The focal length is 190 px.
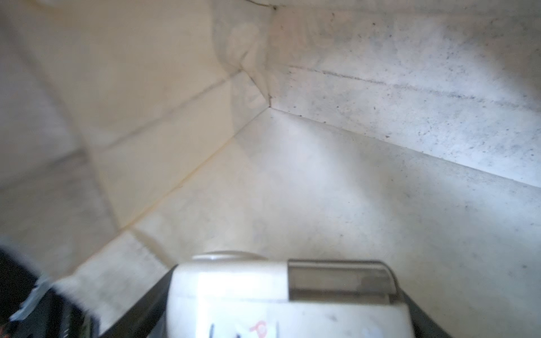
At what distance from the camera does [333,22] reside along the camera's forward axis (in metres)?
0.178

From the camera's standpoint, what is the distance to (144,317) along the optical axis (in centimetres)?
6.5

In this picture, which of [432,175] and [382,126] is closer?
[432,175]

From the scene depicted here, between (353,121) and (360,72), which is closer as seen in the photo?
(360,72)

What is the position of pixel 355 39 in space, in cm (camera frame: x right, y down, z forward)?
(8.1, -11.3, 17.8)

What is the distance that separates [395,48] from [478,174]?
13.1 cm

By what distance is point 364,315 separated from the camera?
55 millimetres

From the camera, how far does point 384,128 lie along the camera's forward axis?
0.206m

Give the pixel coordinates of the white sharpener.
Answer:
[264, 301]

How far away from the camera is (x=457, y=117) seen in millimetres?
166

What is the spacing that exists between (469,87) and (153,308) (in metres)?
0.247

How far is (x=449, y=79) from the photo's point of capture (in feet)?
0.517

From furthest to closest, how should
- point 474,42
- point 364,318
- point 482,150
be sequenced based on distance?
point 482,150 > point 474,42 > point 364,318

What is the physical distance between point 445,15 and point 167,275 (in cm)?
23.3

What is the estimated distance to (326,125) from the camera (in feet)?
0.787

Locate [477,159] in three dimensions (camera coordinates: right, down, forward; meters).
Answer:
(0.188, -0.007, 0.171)

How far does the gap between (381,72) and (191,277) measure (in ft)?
0.705

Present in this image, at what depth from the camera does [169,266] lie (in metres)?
0.120

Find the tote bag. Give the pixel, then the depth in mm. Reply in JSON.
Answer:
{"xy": [380, 88], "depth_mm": 189}
